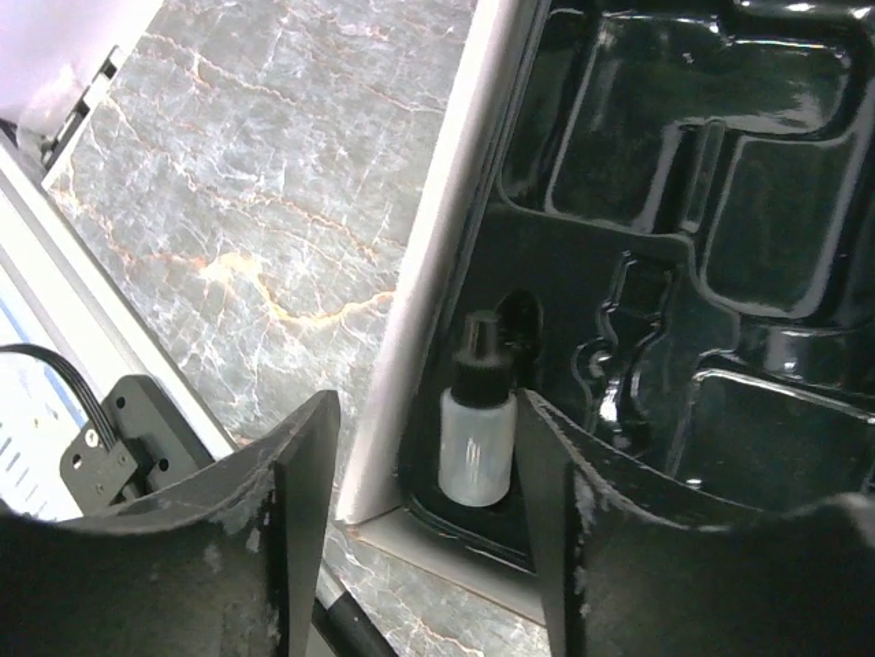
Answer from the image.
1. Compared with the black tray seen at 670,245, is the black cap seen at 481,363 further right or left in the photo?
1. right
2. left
2. left
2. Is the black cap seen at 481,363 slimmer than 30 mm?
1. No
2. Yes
2. Yes
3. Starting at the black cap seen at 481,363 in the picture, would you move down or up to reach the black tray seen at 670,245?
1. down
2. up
2. up
